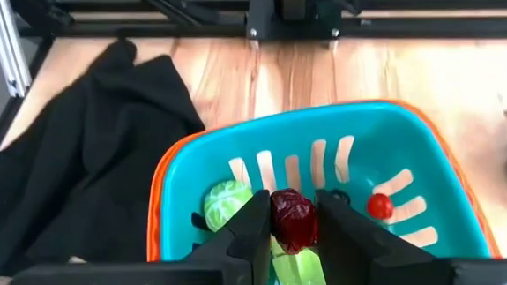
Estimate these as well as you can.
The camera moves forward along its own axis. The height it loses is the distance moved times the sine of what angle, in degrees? 62
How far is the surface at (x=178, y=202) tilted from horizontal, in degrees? 85
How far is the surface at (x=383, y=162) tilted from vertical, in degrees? 12
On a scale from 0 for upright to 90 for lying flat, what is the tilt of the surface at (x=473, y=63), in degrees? 90
